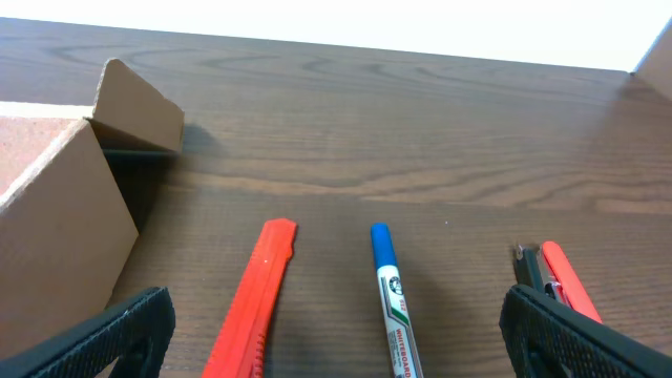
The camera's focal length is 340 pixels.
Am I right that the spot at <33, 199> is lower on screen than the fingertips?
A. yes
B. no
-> B.
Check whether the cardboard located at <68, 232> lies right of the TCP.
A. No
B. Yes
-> A.
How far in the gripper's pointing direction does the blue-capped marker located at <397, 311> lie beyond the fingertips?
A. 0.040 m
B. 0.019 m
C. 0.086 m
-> C.
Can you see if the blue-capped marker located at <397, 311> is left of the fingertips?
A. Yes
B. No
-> B.
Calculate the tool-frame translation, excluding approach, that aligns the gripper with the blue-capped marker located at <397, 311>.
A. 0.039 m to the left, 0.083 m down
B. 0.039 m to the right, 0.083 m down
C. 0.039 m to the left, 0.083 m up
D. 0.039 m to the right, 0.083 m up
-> B.
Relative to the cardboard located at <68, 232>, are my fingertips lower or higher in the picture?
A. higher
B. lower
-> B.
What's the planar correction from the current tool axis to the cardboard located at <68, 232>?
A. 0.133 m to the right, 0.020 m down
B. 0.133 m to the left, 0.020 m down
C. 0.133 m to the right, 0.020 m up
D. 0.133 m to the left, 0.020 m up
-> B.
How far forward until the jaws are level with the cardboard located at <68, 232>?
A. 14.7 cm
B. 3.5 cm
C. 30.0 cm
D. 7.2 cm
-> D.
